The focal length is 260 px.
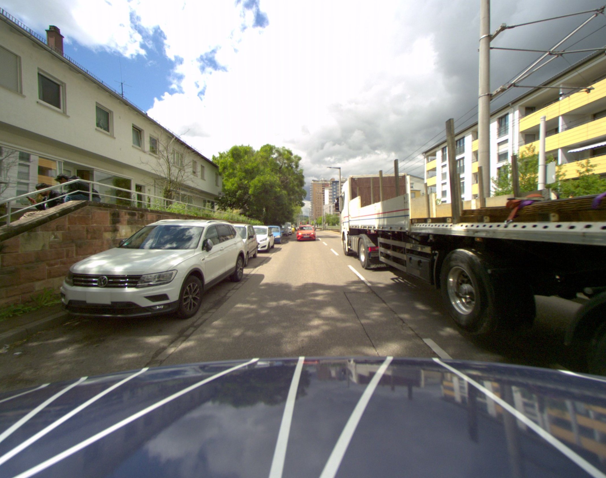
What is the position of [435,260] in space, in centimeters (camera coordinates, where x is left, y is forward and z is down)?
(-227, 450, 36)

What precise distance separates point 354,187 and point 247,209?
30.9 m

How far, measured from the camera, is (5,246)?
389 centimetres

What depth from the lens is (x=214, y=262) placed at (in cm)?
539

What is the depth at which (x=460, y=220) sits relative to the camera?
23.7ft

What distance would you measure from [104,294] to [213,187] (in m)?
25.9

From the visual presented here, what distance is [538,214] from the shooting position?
4.76m

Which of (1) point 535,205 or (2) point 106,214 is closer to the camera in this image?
(1) point 535,205

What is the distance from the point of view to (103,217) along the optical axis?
19.0 ft

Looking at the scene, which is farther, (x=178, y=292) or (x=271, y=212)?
(x=271, y=212)

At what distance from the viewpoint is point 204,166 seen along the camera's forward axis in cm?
2506

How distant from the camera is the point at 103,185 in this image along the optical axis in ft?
45.6

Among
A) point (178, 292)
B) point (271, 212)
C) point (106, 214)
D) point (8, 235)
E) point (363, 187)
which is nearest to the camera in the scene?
point (178, 292)

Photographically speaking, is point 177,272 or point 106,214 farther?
point 106,214

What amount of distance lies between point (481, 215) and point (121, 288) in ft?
24.7

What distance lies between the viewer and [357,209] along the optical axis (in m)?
8.91

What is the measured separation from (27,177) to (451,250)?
47.7 ft

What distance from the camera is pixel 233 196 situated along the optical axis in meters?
36.4

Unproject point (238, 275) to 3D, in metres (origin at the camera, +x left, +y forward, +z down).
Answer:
(1.74, 7.04, 0.96)

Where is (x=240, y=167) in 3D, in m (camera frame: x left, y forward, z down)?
(7.05, 29.07, -8.10)

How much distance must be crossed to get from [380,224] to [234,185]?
70.4ft

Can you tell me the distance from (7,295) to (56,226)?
130cm

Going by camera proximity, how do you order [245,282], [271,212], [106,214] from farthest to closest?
1. [271,212]
2. [245,282]
3. [106,214]
